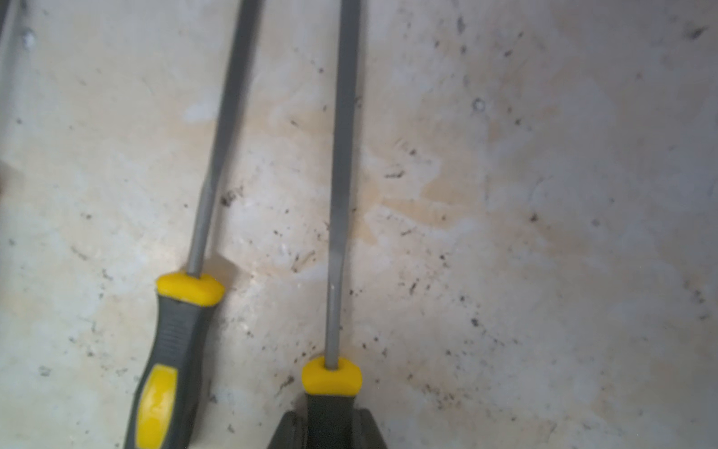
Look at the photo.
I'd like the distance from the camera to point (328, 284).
roughly 8.4 cm

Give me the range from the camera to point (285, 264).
roughly 8.4 cm

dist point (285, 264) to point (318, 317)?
roughly 1.7 cm

